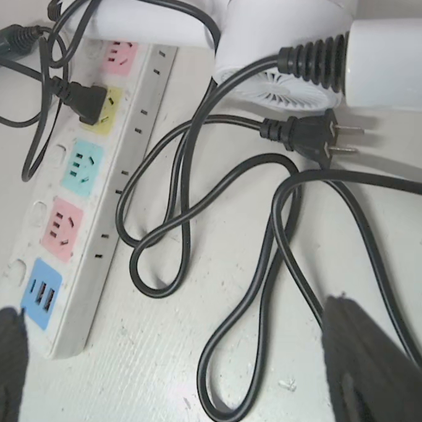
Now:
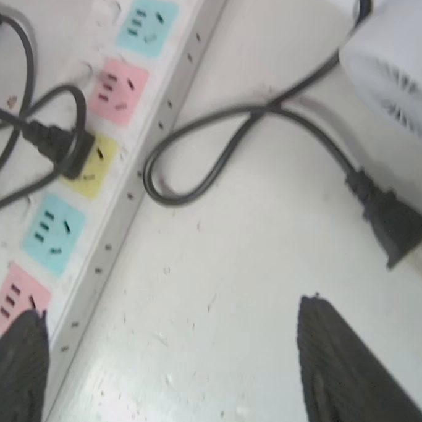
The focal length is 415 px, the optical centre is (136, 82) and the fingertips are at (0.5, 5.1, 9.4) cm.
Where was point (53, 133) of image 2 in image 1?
[73, 89]
